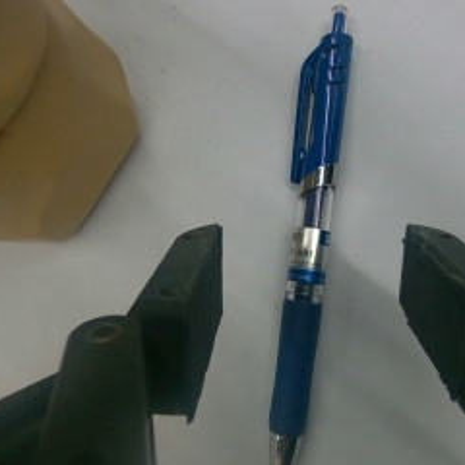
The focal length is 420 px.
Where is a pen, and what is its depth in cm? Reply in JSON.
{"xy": [324, 72], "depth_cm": 13.3}
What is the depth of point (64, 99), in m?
0.096
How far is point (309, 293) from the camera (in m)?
0.123
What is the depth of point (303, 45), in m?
0.143
